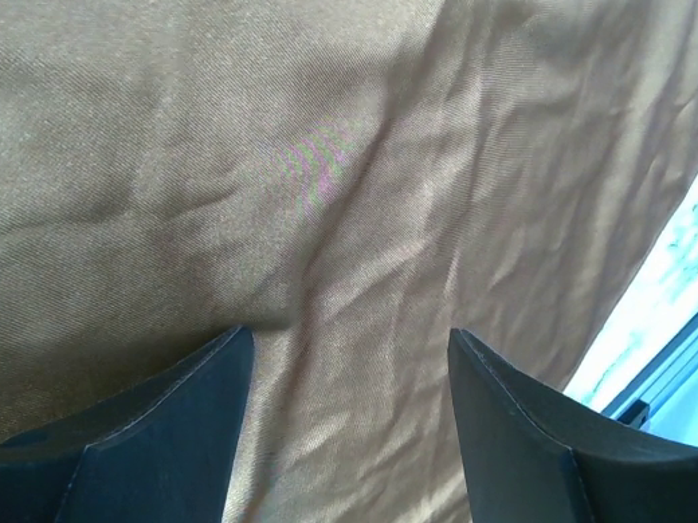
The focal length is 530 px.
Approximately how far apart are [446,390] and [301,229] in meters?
0.122

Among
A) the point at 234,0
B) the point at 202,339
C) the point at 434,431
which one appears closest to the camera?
the point at 234,0

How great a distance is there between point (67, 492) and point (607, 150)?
0.254 meters

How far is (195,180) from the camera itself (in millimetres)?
127

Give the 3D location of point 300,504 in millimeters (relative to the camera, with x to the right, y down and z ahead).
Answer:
(-19, 93, 199)

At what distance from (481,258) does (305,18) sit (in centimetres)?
12.1

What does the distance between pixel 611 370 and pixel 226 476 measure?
1.075ft

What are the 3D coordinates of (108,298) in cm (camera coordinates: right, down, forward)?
(-5.6, 0.9, 12.5)

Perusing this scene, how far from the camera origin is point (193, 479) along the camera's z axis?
103 millimetres

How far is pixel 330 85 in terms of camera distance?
5.51 inches

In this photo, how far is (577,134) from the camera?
0.734 ft

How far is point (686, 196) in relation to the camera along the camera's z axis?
0.333 meters

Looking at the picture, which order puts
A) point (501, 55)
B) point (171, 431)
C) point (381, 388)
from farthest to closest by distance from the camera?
point (381, 388), point (501, 55), point (171, 431)

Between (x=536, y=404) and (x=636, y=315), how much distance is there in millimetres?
320

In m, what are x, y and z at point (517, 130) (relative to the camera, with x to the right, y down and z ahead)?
(0.064, -0.049, 0.197)

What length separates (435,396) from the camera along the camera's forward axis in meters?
0.231

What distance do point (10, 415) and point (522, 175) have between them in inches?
7.30

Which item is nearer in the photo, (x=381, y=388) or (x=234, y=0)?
(x=234, y=0)

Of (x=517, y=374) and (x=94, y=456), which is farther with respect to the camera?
(x=517, y=374)

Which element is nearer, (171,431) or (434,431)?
(171,431)

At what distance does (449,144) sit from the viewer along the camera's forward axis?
0.176m

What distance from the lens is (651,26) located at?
0.229 meters

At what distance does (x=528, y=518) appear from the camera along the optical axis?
0.074 metres
